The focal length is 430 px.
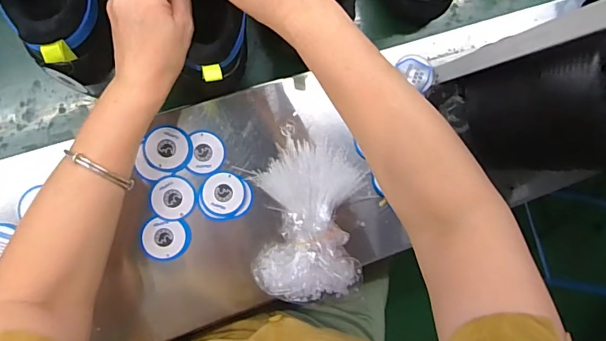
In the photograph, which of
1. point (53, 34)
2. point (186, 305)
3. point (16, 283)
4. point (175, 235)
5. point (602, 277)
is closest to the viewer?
point (16, 283)

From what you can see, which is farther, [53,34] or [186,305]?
[186,305]

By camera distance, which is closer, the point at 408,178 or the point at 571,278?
the point at 408,178

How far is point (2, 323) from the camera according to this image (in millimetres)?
291

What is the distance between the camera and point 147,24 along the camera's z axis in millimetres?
343

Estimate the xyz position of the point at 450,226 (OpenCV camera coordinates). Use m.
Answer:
(0.107, 0.040, 0.320)

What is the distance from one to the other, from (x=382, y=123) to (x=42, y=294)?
11.31 inches

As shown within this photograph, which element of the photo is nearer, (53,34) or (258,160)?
(53,34)

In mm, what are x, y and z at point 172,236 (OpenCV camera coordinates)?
(-141, 69, 452)

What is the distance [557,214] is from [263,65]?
52.57 inches

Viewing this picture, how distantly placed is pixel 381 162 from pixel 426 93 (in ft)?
0.709

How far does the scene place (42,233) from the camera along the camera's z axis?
1.072 feet

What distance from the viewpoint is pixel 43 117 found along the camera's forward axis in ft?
1.471

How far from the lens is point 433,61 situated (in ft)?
1.739

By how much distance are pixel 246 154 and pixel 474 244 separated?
0.257 meters

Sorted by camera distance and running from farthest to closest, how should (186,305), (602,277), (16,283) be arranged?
(602,277)
(186,305)
(16,283)

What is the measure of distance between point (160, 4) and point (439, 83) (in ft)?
1.104

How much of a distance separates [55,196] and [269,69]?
0.870 ft

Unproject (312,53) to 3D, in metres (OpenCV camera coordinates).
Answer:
(0.007, -0.093, 0.337)

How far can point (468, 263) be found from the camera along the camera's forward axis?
0.306 m

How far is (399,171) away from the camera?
0.338 meters

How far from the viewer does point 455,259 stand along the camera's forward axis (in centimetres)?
31.5

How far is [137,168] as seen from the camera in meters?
0.445
